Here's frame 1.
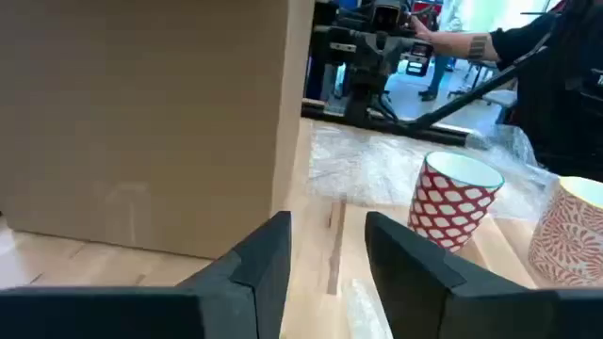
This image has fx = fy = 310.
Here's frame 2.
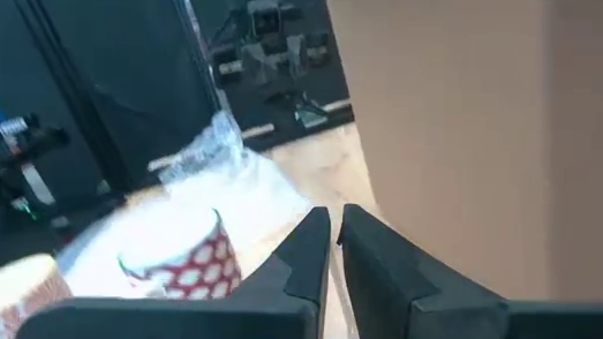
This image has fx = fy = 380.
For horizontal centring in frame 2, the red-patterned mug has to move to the right.
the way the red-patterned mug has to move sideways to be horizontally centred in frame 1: left.
